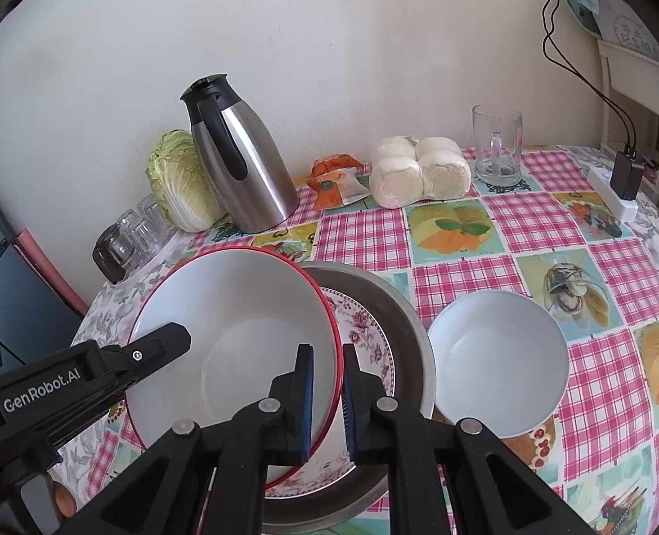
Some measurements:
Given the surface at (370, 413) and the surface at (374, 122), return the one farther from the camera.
surface at (374, 122)

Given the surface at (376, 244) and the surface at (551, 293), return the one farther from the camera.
surface at (376, 244)

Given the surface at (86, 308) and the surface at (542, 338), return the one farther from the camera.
surface at (86, 308)

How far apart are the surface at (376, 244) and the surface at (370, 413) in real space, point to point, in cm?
28.8

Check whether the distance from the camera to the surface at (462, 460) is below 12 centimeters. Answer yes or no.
Yes.

